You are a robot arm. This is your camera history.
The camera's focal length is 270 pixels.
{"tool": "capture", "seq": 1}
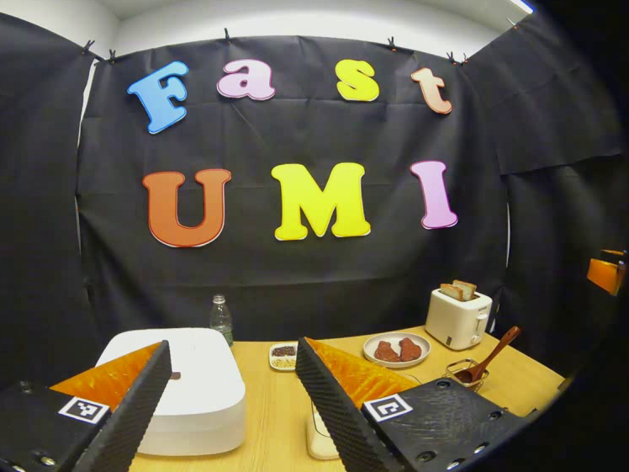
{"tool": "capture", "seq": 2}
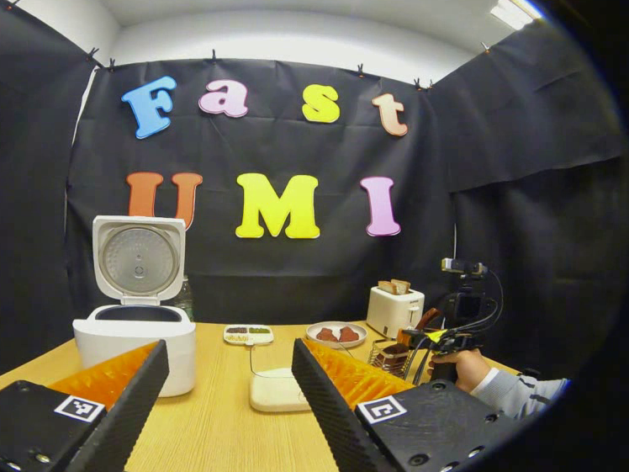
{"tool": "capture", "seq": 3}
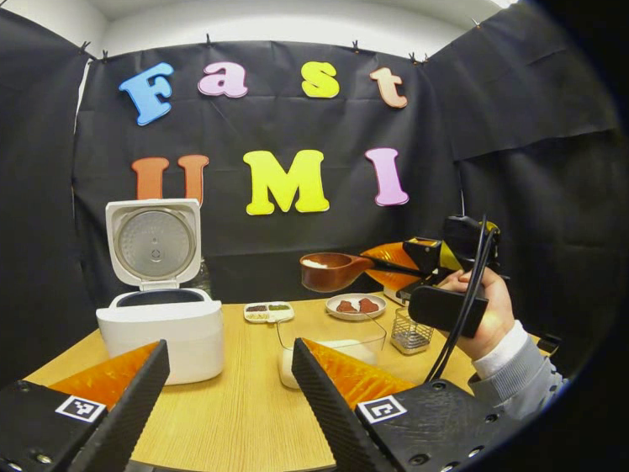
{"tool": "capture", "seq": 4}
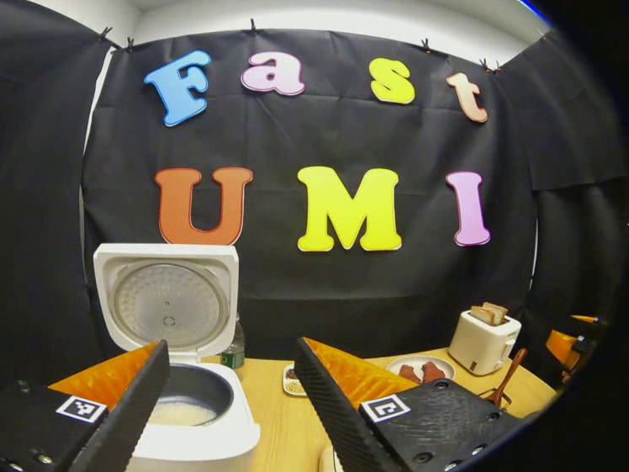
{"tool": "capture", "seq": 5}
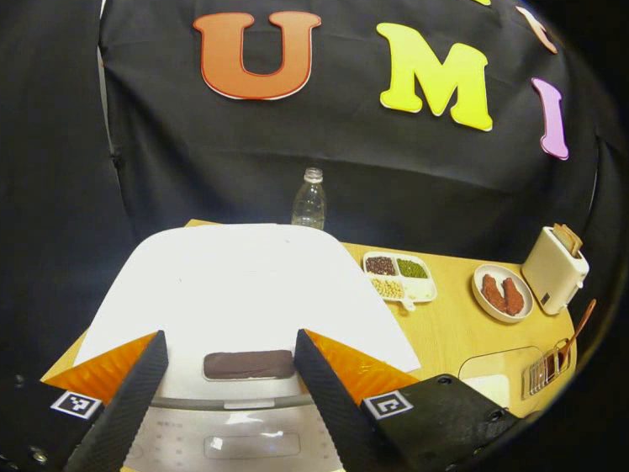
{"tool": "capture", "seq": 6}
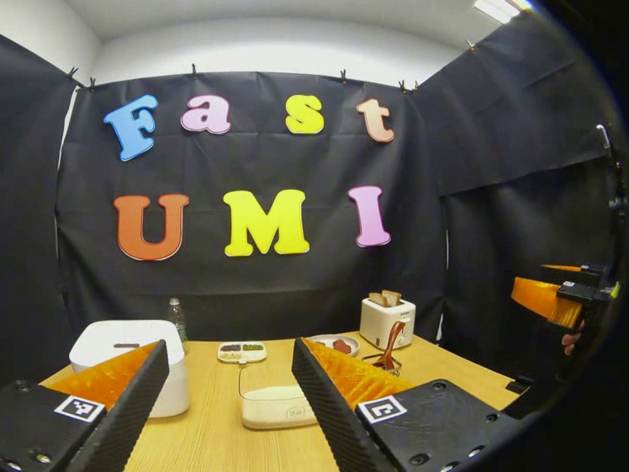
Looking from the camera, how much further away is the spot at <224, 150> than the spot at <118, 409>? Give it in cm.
93.9 cm
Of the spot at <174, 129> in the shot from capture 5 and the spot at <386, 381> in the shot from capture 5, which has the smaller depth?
the spot at <386, 381> in the shot from capture 5
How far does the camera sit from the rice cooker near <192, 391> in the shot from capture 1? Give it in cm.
26.0 cm
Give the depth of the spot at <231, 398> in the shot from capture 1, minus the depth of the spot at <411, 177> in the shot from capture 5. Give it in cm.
-39.3 cm
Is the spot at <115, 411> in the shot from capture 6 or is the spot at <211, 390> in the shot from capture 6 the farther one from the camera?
the spot at <211, 390> in the shot from capture 6
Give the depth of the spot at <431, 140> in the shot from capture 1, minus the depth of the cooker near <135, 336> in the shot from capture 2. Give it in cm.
61.7 cm
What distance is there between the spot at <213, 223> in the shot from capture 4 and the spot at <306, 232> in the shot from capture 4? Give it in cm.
27.9 cm
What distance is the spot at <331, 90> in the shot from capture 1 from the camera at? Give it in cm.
89.1 cm
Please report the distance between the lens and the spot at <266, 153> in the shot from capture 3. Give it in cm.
100.7 cm
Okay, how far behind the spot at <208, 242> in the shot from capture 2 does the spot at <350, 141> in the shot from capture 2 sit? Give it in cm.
18.0 cm
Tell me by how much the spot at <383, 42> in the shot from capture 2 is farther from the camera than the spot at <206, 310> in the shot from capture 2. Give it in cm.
42.8 cm
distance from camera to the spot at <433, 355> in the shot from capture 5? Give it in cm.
36.5 cm
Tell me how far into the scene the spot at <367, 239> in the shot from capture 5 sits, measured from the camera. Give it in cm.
74.8 cm
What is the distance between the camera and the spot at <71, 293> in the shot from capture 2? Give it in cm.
72.2 cm
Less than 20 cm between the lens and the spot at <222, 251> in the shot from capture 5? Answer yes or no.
no
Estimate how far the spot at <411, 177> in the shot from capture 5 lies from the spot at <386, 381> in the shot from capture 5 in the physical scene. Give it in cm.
64.4 cm
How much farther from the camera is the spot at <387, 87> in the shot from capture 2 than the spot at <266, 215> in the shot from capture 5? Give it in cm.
48.7 cm
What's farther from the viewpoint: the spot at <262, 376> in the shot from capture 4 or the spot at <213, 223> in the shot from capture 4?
the spot at <213, 223> in the shot from capture 4
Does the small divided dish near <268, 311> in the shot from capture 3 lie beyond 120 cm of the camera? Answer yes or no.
no
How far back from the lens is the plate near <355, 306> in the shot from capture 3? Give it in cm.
80.8 cm
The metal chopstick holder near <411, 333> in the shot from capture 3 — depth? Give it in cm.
55.3 cm
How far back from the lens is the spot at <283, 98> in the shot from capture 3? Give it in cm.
101.9 cm
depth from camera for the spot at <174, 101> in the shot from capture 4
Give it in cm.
71.5 cm
